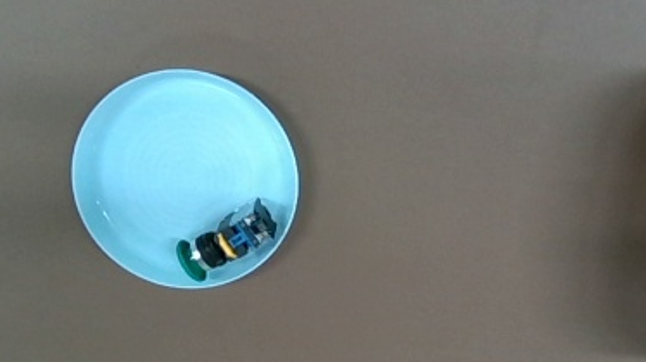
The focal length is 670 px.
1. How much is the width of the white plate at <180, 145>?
Something like 7.2 inches.
